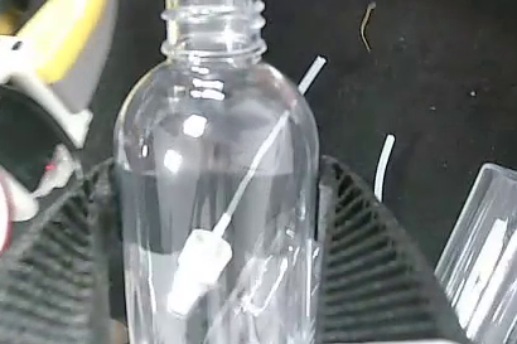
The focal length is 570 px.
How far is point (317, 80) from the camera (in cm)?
27.4
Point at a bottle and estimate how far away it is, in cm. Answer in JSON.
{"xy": [216, 137], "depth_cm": 11.5}
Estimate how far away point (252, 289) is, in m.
0.12
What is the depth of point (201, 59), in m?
0.12
